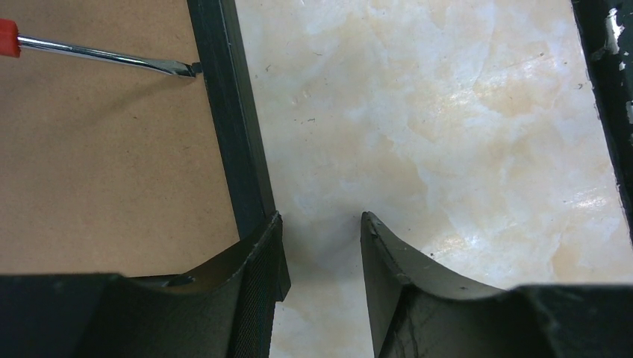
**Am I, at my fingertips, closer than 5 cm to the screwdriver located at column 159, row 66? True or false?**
false

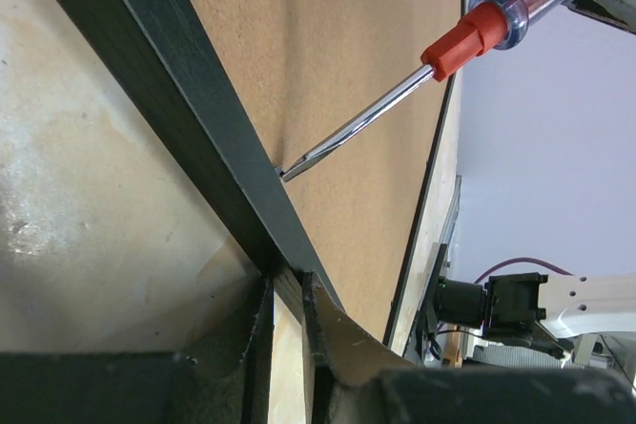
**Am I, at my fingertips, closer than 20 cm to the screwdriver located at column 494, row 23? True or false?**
true

